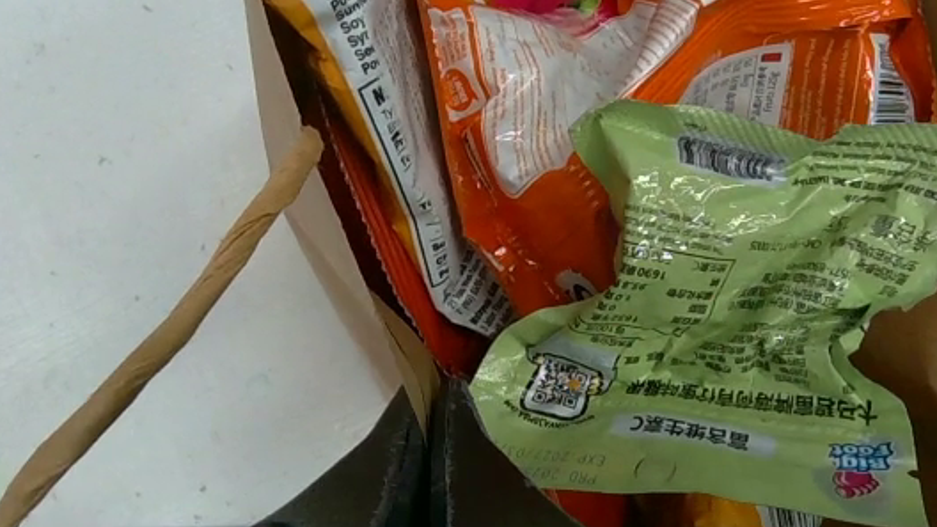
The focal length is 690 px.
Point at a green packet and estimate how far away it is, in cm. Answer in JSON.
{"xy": [701, 377], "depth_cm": 15.0}
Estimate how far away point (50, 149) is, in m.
0.368
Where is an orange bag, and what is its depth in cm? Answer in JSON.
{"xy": [760, 4], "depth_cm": 16.6}
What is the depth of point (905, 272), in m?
0.136
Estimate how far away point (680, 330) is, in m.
0.147
